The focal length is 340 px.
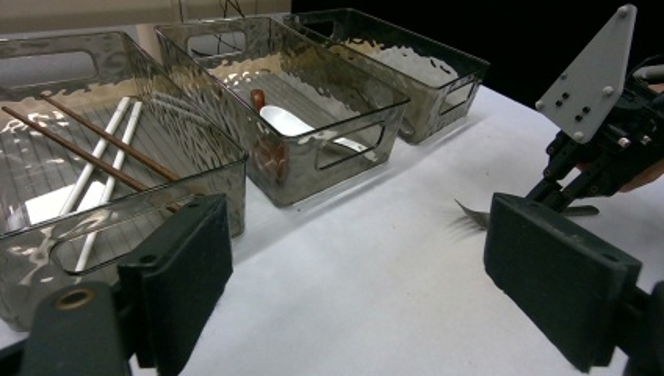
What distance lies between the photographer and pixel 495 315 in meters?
0.255

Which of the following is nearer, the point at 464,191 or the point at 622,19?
the point at 622,19

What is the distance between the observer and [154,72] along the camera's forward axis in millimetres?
318

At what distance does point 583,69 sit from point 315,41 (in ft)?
1.039

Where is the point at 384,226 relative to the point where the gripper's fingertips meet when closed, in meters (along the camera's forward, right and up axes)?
(0.194, 0.038, -0.027)

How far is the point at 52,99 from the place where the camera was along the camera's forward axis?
13.79 inches

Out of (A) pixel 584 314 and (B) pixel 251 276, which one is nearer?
(A) pixel 584 314

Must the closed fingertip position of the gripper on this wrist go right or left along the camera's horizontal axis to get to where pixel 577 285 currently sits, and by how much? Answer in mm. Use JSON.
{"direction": "right", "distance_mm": 41}

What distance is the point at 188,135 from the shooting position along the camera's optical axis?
30.4 cm

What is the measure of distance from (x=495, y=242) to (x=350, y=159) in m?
0.235

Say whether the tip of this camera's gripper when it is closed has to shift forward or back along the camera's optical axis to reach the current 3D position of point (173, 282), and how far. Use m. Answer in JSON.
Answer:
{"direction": "back", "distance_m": 0.048}

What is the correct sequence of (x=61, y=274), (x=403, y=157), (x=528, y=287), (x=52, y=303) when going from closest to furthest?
(x=52, y=303) < (x=528, y=287) < (x=61, y=274) < (x=403, y=157)

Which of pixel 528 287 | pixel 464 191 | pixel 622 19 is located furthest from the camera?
pixel 464 191

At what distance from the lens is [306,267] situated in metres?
0.262

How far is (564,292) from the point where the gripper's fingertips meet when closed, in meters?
0.060

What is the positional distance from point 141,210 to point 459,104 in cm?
39.2

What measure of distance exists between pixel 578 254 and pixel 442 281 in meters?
0.215

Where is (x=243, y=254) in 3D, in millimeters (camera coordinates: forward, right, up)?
(262, -68, -51)

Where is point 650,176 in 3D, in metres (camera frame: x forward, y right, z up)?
(0.277, 0.262, 0.010)

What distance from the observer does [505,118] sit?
20.28 inches

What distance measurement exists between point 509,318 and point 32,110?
483 millimetres

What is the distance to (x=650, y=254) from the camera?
335 mm

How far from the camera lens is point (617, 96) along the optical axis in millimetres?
232

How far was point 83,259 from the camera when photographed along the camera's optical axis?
0.748ft

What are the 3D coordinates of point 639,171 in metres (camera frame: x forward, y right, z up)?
(0.263, 0.241, 0.013)

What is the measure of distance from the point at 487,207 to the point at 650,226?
190 millimetres

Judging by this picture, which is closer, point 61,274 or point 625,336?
point 625,336
